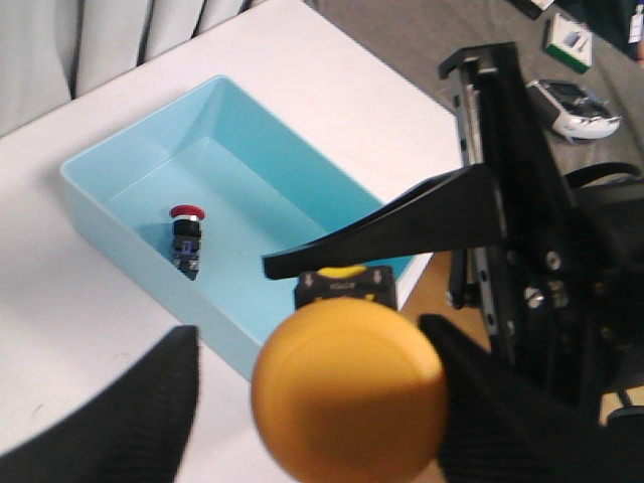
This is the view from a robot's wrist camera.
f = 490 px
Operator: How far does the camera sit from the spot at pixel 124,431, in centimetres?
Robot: 7.4
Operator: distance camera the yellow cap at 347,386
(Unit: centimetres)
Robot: 9.0
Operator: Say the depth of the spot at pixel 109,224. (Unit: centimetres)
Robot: 45.5
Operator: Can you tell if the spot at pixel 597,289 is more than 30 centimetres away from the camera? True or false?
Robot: false
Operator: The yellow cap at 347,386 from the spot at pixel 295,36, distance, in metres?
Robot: 0.829
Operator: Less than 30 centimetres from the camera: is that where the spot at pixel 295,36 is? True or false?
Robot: false
